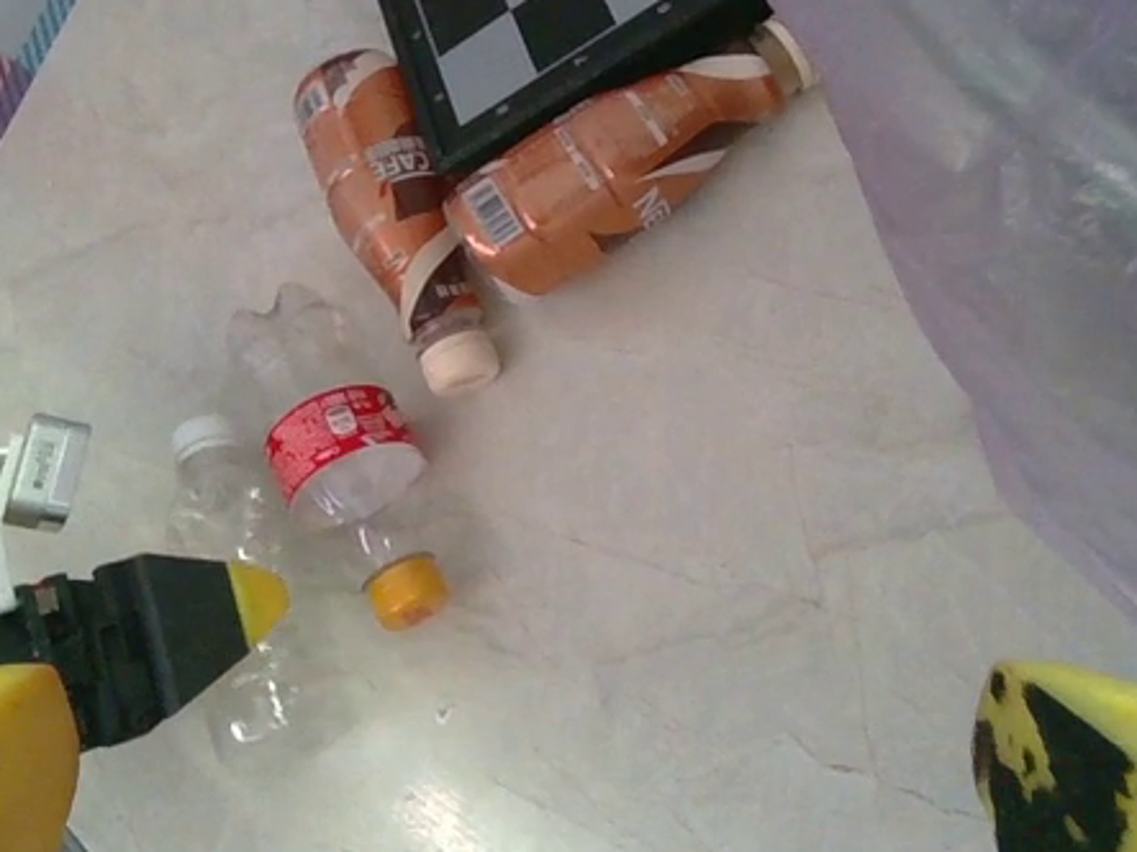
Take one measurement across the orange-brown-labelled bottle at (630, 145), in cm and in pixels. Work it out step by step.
Physical size ≈ 5.3 cm
Opposite edges: (597, 95), (672, 208)
Apparent size = √((672 - 597)² + (208 - 95)²) = 136 px
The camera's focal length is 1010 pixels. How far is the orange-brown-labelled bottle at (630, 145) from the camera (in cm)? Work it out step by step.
Depth = focal length · physical size / apparent size = 1010 · 5.3 / 136 = 39.4 cm
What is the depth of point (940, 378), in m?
0.36
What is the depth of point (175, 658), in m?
0.36
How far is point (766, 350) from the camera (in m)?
0.39
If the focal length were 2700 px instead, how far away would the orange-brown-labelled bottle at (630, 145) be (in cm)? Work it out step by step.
Depth = focal length · physical size / apparent size = 2700 · 5.3 / 136 = 105.2 cm
